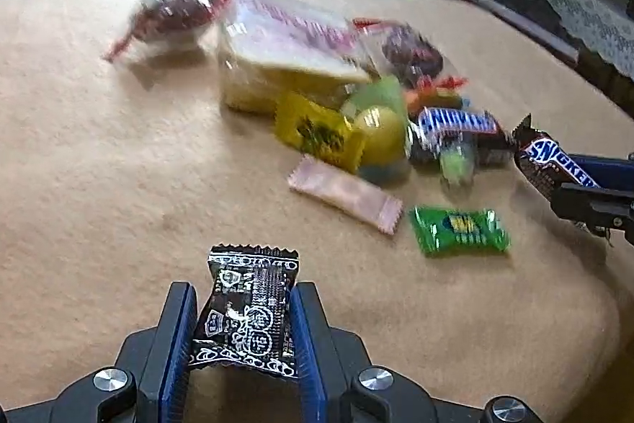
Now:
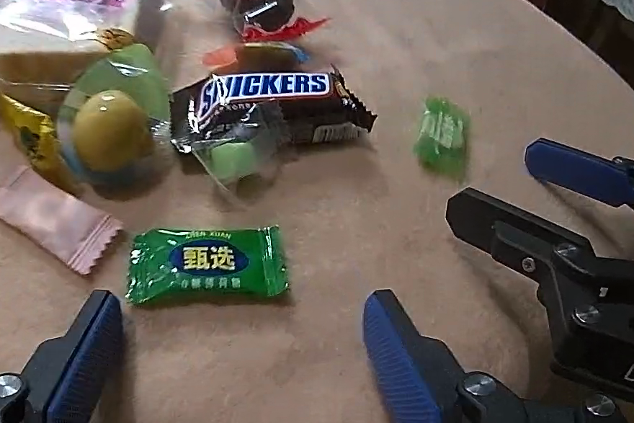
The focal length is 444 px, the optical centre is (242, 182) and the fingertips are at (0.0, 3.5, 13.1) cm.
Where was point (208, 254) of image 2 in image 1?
[463, 222]
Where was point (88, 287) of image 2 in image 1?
[391, 243]
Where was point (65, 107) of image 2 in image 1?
[348, 114]
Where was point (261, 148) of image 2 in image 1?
[470, 161]
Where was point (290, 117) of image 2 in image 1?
[478, 144]
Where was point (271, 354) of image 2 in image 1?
[509, 285]
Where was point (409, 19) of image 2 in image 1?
[502, 81]
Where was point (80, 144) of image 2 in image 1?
[373, 142]
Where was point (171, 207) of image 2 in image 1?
[421, 195]
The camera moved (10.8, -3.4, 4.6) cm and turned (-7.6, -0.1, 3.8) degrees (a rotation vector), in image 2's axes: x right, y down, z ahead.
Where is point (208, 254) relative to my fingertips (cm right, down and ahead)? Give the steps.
Match in image 1: (463, 222)
Lens distortion: too large to triangulate
Depth ≈ 13.1 cm
Right of the camera = (x - centre x) * depth / focal length = (208 - 242) * 13.1 / 444 = -1.0 cm
Down from the camera = (y - centre y) * depth / focal length = (254 - 182) * 13.1 / 444 = 2.1 cm
From the fingertips = (right, down, depth) - fingertips = (-1.0, 2.1, 13.1) - (0.0, 3.5, 13.1) = (-1.0, -1.4, 0.0) cm
Between the fingers? maybe
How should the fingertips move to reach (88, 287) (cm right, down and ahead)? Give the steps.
Match in image 1: (391, 243)
Lens distortion: small
Corrected for the turn = (391, 243) rotated by (7.6, 0.1, -3.8) degrees = (392, 174)
Parallax in x = 392 - 88 = 304 px
Pixels from centre = 392 - 242 = 150 px
Depth = (focal length * move right - pixels from centre * move ahead) / parallax = (444 * 10.8 - 150 * 4.6) / 304 = (4795.2 - 690) / 304 = 4105.2 / 304 = 13.5 cm
Right of the camera ≈ -5.0 cm
Down from the camera ≈ 3.4 cm
From the fingertips = (right, down, depth) - fingertips = (-5.0, 3.4, 13.5) - (0.0, 3.5, 13.1) = (-5.0, -0.1, 0.4) cm
Between the fingers? maybe
